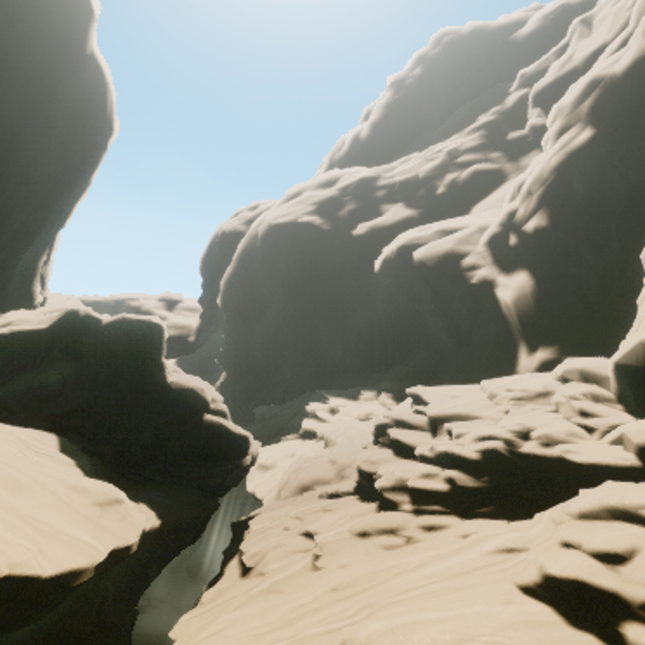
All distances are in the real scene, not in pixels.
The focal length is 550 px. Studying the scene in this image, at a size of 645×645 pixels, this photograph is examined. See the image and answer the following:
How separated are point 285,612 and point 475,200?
47.9m

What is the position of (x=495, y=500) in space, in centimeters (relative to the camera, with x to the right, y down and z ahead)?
(375, 399, 1336)

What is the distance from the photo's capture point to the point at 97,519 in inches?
438

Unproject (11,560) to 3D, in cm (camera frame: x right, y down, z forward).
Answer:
(-456, 349, 755)

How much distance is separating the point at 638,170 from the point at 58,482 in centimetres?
3254

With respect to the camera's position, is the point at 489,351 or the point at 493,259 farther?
the point at 493,259

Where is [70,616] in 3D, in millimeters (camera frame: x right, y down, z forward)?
(-5390, 6264, 11199)

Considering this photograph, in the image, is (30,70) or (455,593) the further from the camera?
(30,70)

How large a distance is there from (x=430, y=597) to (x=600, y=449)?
19.2 ft

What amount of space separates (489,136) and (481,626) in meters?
58.2

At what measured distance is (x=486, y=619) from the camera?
822cm

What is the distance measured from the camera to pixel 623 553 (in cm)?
879

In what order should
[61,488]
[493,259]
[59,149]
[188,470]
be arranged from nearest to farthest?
[61,488], [188,470], [59,149], [493,259]

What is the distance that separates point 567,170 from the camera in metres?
34.2

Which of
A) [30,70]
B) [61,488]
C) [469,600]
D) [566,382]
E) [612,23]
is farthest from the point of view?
[612,23]

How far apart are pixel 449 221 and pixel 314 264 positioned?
53.9 feet

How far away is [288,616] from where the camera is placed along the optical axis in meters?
10.2

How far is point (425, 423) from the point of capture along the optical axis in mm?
17718

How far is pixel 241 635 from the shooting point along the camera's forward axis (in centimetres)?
982

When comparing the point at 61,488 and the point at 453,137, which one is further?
the point at 453,137

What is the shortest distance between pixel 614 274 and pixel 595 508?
25.2m

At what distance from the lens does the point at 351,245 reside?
56487mm

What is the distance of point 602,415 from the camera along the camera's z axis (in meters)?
14.5
